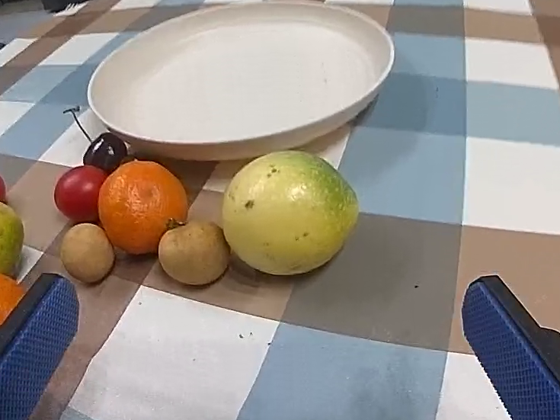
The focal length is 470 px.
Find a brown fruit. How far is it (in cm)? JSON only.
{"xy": [193, 251], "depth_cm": 20.9}
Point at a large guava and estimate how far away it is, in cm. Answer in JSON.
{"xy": [289, 212], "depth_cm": 19.3}
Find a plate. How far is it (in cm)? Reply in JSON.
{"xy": [241, 81], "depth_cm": 36.4}
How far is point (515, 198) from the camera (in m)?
0.23
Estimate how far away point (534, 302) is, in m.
0.18
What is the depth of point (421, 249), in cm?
21.9
